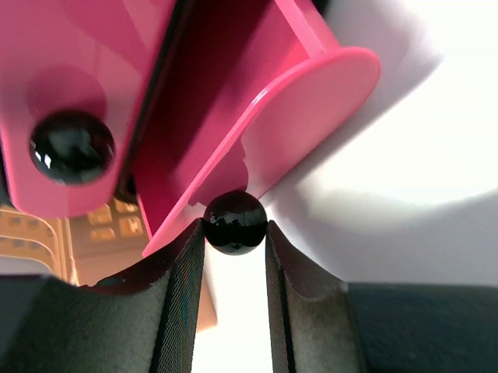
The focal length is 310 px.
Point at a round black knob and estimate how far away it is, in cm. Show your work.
Location: (236, 221)
Opposite edges: (205, 223), (267, 223)
Apparent size = 267 - 205 = 62 px
True size ≈ 2.8 cm
Depth = focal length × true size / apparent size = 310 × 2.8 / 62 = 14.0 cm
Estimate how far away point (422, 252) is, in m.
0.103
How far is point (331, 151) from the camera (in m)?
0.131
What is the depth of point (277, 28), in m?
0.134
